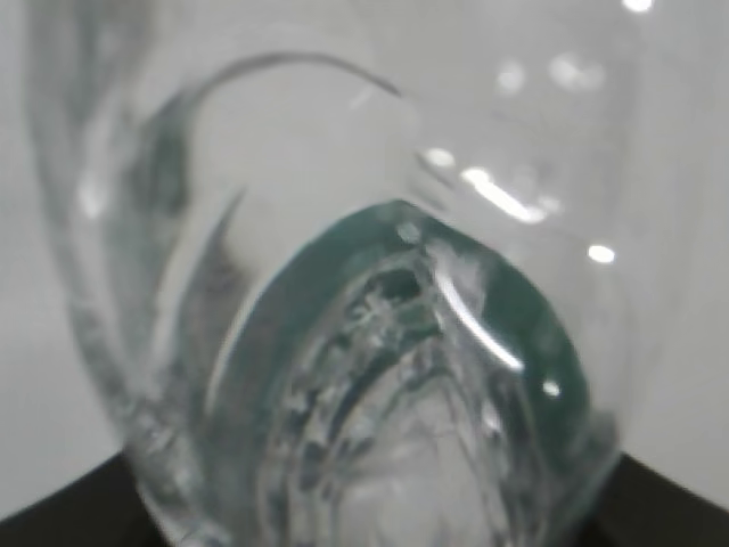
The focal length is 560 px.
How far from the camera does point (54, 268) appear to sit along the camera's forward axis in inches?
9.36

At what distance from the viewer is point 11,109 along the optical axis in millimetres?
231

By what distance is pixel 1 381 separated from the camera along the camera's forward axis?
21.2 centimetres

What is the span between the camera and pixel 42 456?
8.62 inches

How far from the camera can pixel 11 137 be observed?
9.05 inches

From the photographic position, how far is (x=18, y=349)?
0.219 m

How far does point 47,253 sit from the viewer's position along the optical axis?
0.774ft

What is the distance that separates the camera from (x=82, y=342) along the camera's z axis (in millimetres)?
242

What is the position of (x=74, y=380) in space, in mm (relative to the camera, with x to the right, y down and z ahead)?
(-124, 54, 239)

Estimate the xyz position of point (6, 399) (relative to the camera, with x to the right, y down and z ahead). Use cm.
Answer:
(-13.6, 5.5, 21.3)

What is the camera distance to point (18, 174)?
23.0cm

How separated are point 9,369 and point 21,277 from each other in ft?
0.118

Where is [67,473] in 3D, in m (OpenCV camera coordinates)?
(-0.121, 0.089, 0.227)
